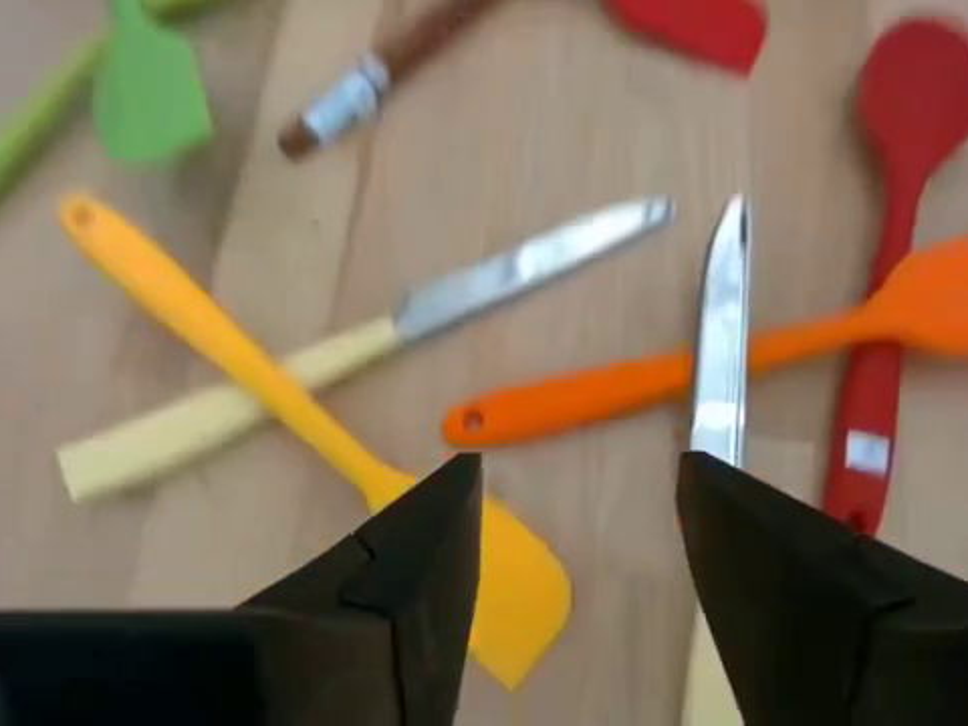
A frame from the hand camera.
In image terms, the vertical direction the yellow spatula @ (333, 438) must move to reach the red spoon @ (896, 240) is up.
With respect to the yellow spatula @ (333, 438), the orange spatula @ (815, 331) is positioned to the right in the frame.
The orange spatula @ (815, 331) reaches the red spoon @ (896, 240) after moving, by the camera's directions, 3 cm to the right, 3 cm up and 1 cm forward.
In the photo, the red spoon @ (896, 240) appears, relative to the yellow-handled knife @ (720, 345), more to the right.
